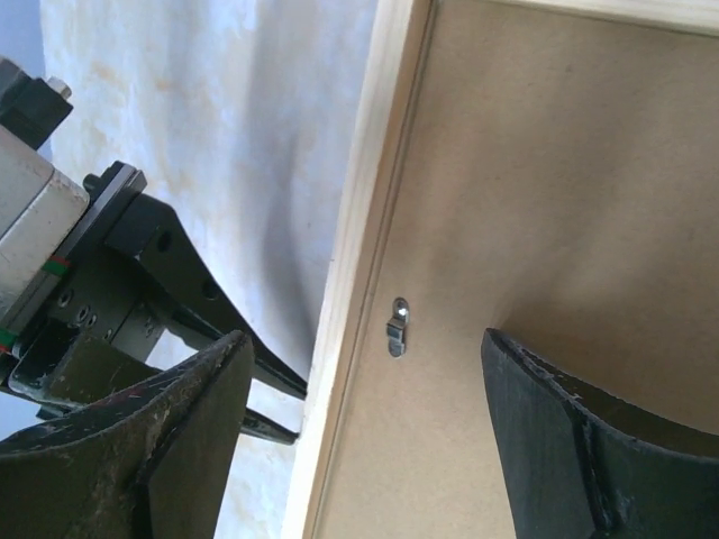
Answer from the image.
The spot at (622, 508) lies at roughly 0.064 metres from the camera.
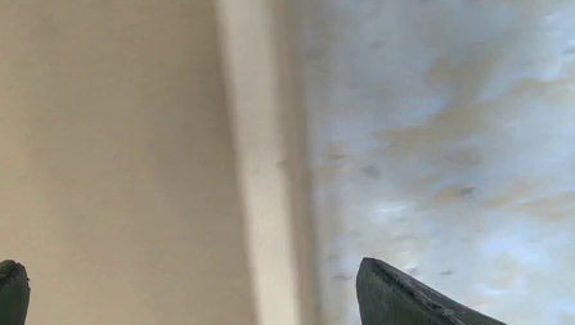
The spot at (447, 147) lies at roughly 0.177 metres from the camera.
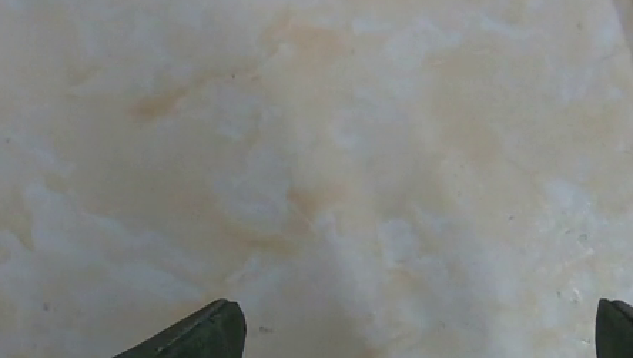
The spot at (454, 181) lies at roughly 0.217 metres from the camera.
